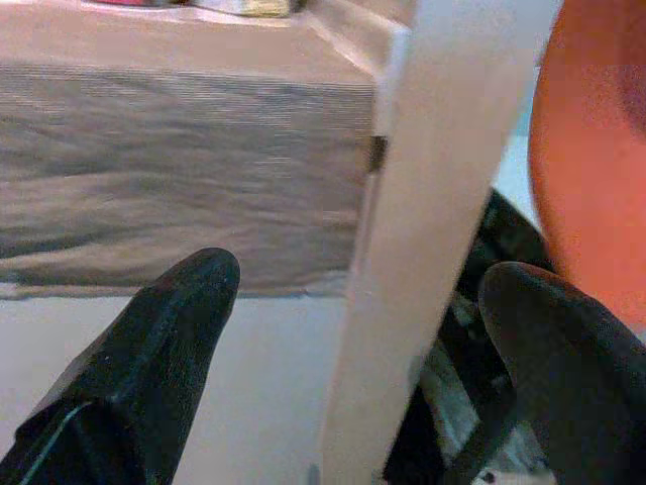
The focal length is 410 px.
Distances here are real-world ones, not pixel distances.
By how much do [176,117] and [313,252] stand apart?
151 mm

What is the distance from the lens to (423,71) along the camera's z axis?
0.28m

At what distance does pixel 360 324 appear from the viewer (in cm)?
42.8

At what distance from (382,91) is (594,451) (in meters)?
0.25

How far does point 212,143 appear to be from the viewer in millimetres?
277

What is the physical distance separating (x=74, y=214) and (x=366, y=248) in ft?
0.74

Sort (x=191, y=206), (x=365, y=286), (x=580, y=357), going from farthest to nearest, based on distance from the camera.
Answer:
(x=365, y=286), (x=191, y=206), (x=580, y=357)

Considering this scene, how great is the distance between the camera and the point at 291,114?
10.77 inches

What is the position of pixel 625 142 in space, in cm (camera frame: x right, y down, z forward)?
(12.6, -4.4, 17.6)

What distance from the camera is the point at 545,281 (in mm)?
85

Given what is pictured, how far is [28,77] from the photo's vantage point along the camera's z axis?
9.44 inches

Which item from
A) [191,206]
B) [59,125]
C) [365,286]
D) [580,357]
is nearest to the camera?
[580,357]

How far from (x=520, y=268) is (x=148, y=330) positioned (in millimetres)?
77

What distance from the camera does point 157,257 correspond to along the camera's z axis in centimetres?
33.0

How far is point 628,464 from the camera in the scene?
0.06m

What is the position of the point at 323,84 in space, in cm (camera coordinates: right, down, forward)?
(-0.3, -10.4, 26.9)

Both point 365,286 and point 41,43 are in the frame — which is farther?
point 365,286

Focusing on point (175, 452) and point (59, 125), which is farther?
point (59, 125)

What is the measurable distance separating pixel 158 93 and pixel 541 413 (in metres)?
0.26

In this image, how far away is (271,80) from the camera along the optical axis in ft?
0.86

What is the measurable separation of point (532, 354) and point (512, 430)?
439 millimetres

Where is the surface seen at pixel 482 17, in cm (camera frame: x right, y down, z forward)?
(9.7, -14.3, 26.0)

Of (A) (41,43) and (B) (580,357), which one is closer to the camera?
(B) (580,357)
